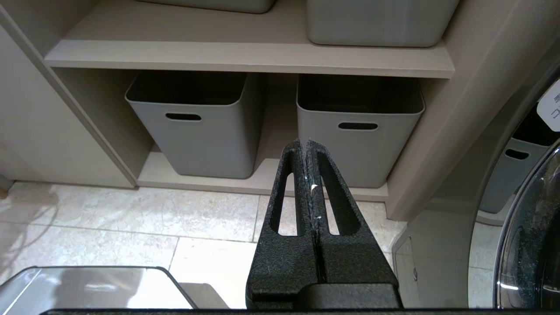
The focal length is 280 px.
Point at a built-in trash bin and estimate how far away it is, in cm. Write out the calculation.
Position in the image: (352, 129)
Endpoints: (298, 129), (410, 133)
Apparent size = sqrt((410 - 298)^2 + (133 - 129)^2) = 112 px
Actual size ≈ 23.0 cm
Depth = focal length * actual size / apparent size = 280 * 23.0 / 112 = 57.5 cm
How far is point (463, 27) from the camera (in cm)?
42.4
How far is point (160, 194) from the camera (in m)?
0.836
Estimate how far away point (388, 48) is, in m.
0.487
